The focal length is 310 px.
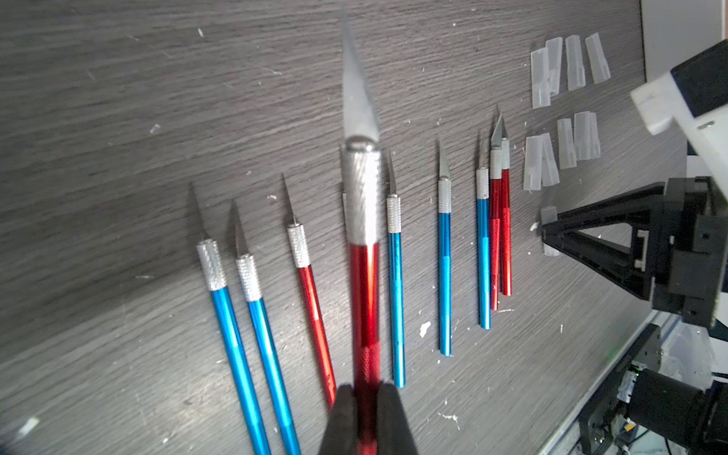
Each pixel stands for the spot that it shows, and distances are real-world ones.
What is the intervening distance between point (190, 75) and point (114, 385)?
122 mm

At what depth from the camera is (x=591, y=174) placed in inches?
12.19

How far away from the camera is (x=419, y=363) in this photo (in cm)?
21.1

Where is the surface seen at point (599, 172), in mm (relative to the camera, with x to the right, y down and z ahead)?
(240, -52, 318)

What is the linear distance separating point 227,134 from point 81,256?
0.229 ft

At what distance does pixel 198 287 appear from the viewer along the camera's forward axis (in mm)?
135

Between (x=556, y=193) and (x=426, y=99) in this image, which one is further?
(x=556, y=193)

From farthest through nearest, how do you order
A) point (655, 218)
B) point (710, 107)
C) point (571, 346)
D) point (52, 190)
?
point (571, 346)
point (655, 218)
point (710, 107)
point (52, 190)

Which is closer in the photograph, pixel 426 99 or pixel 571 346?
pixel 426 99

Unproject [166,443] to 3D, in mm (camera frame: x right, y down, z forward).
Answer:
(-87, 89, 134)

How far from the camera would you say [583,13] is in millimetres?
274

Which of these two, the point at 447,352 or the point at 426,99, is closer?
the point at 426,99

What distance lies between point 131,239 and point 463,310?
204 millimetres

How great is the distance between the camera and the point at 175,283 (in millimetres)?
130

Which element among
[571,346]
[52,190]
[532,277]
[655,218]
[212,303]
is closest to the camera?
[52,190]

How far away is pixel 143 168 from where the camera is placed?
12.1cm

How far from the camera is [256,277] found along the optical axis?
14.2 centimetres

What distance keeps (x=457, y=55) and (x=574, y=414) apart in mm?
365

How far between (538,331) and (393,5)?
0.274 metres

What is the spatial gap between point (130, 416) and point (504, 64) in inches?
11.35

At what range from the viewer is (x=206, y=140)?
0.433 feet

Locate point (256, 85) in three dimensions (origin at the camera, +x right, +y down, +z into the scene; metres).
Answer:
(-0.049, -0.060, 0.140)

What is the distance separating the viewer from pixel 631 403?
0.365 meters
